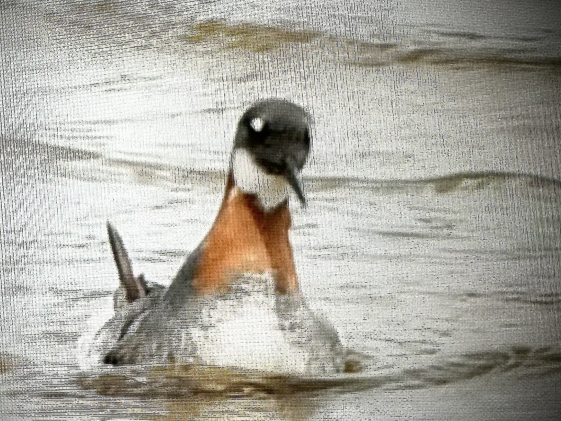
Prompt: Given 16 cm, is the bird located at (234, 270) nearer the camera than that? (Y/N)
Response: N

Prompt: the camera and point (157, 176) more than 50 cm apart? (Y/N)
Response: N

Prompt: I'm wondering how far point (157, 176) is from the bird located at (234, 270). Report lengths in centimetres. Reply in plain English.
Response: I'd say 3.8 cm.

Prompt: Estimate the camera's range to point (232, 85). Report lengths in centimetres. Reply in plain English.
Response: That's 26.0 cm.

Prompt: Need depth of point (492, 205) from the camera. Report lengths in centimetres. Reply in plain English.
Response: Roughly 26.9 cm from the viewpoint.

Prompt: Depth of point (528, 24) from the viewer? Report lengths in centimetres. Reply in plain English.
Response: About 27.2 cm from the camera.

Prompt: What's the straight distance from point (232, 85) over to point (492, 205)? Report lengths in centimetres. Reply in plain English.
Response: Just about 9.3 cm.

